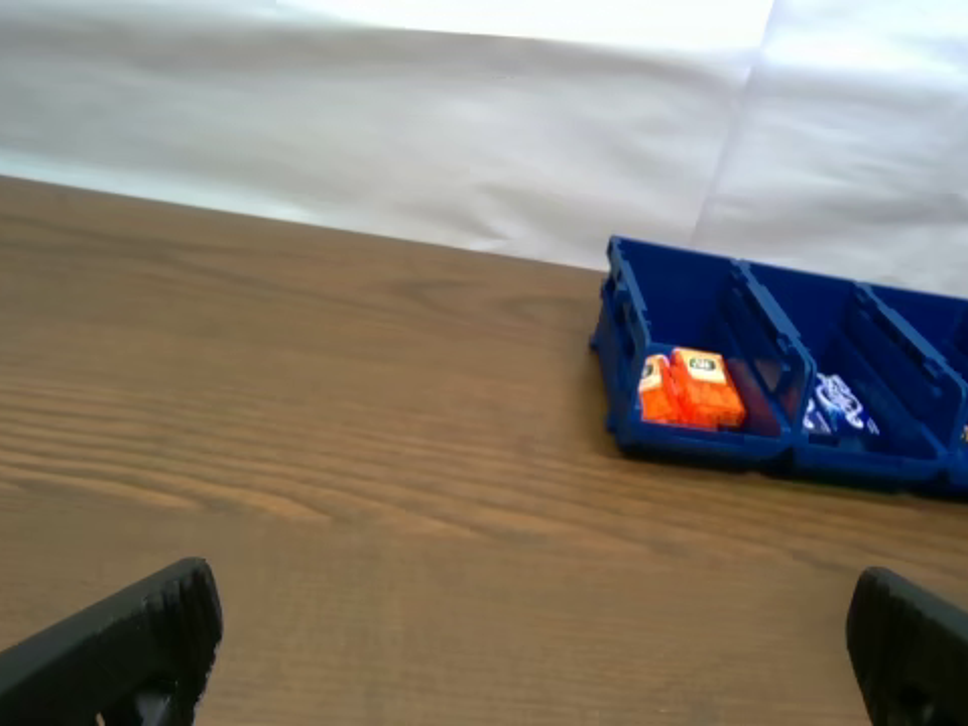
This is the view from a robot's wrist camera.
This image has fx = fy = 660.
(1) Where's the blue three-compartment tray @ (944,374) relative to the claw, left or right?
Solution: right
(2) After a 18 cm push forward along its pointing axis, is the end effector still shy of the blue three-compartment tray @ (944,374)?
Solution: Yes.
